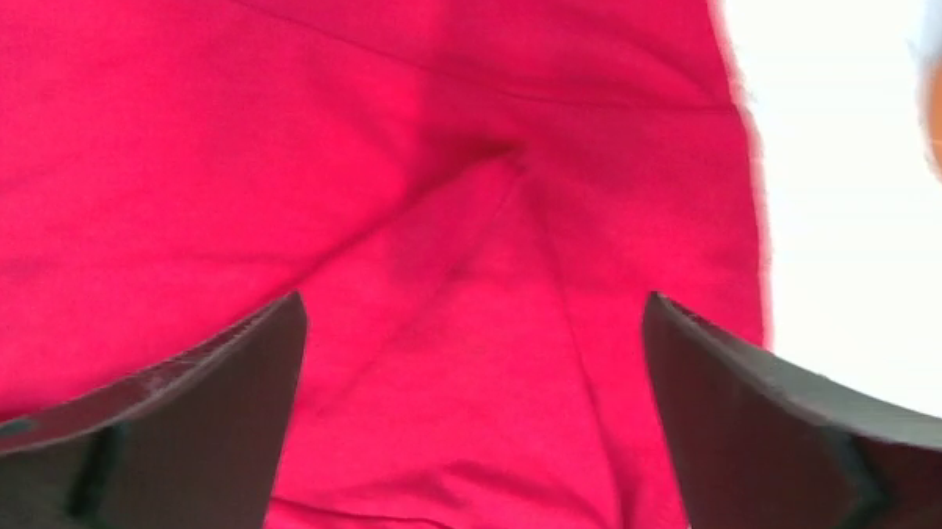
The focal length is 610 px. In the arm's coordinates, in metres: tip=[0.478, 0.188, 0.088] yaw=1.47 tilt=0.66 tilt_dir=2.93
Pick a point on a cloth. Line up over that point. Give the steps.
Cloth: pixel (410, 88)
Going straight down, the gripper lands at: (455, 244)
Error right in the image ≈ -0.014 m
Error up in the image ≈ 0.054 m
Image right, in the arm's axes = (cos(yaw), sin(yaw)) = (cos(1.47), sin(1.47)) = (0.101, 0.995)
Image up, in the arm's axes = (-sin(yaw), cos(yaw)) = (-0.995, 0.101)
Move = error right · image right + error up · image up = -0.014 · (0.101, 0.995) + 0.054 · (-0.995, 0.101) = (-0.055, -0.008) m
Target = tip + move = (0.478, 0.188) + (-0.055, -0.008) = (0.423, 0.180) m
Length of the move = √((-0.055)² + (-0.008)²) = 0.056 m
Lined up already (within 0.02 m)? 0.056 ≥ 0.02, so no
